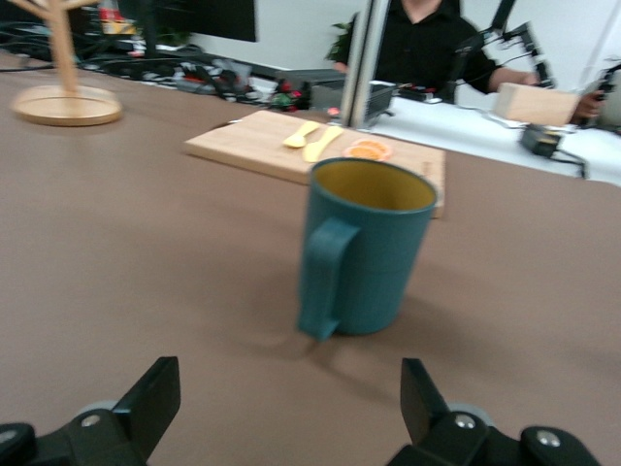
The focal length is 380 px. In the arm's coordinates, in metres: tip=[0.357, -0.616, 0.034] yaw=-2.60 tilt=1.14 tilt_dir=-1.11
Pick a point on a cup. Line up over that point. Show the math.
Cup: pixel (364, 252)
Going straight down, the gripper lands at: (280, 436)
Gap right in the image ~ 0.036 m
Gap up in the image ~ 0.070 m
Image right, in the arm's axes = (cos(yaw), sin(yaw)) = (cos(-2.60), sin(-2.60)) = (-0.857, -0.516)
Image up, in the arm's axes = (-sin(yaw), cos(yaw)) = (0.516, -0.857)
Move = gap right * image right + gap up * image up = 0.036 * (-0.857, -0.516) + 0.070 * (0.516, -0.857) = (0.005, -0.079) m
New position = tip + move = (0.357, -0.616) + (0.005, -0.079) = (0.362, -0.695) m
Distance to move = sqrt(0.005**2 + (-0.079)**2) = 0.079 m
Lined up before moving (within 0.02 m)? 0.079 >= 0.02, so no
